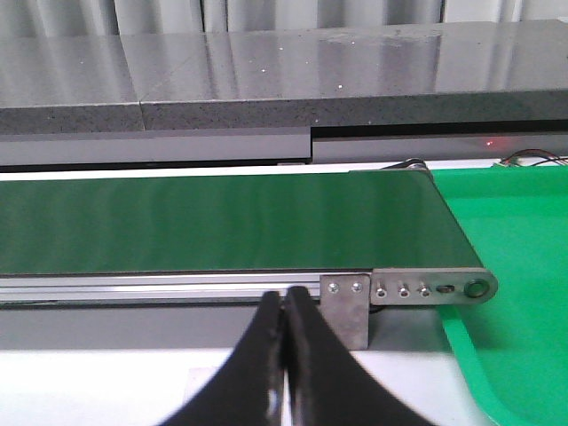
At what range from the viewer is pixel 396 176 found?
1.336ft

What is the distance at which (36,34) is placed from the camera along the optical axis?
3.792 feet

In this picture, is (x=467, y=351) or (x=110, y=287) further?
(x=110, y=287)

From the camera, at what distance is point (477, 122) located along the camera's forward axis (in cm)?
57.4

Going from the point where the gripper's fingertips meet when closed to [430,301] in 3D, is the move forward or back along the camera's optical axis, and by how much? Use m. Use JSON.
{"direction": "forward", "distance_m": 0.174}

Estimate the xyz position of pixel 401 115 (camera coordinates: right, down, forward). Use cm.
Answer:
(15.3, -11.0, 55.6)

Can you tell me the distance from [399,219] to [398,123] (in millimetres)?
253

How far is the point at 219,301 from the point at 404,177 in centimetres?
20.5

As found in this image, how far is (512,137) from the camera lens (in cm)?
58.4

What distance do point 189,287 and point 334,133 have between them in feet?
1.196

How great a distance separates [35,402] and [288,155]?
410mm

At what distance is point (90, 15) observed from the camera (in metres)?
1.113

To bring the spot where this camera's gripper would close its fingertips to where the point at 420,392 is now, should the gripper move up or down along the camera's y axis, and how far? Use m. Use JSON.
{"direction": "down", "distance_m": 0.093}

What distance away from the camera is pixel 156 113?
566 millimetres

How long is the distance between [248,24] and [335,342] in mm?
1132

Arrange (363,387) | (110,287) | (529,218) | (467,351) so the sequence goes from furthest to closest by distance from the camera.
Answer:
(529,218), (110,287), (467,351), (363,387)

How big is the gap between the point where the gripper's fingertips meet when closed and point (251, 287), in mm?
184

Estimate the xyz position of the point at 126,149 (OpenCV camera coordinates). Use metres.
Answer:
(-0.213, -0.073, 0.603)

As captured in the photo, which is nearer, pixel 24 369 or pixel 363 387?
pixel 363 387

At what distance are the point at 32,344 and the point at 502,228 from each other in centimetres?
43.5

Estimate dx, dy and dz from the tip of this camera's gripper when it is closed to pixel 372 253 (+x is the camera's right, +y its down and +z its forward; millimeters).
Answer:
(61, 3, 189)

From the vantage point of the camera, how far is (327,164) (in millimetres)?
607

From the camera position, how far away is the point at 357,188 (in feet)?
1.275

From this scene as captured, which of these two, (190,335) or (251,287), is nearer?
(251,287)

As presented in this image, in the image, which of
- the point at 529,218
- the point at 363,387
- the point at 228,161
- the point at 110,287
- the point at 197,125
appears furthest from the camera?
the point at 228,161

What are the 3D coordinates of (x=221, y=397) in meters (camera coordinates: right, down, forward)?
(-0.009, 0.030, 0.068)

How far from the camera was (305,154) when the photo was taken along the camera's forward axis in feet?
1.990
